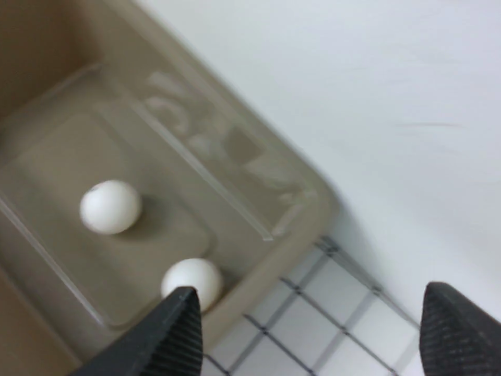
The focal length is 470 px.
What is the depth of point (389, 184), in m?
0.243
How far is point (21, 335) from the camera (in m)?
0.308
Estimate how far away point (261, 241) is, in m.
0.378
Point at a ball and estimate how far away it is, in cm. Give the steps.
Position in the image: (111, 204)
Edges: (80, 207), (141, 207)
Span in the image = 141 − 80 = 61 px
Physical span ≈ 4.3 cm
Distance from the camera = focal length × physical span ÷ span in the image = 470 × 4.3 ÷ 61 = 33.1 cm
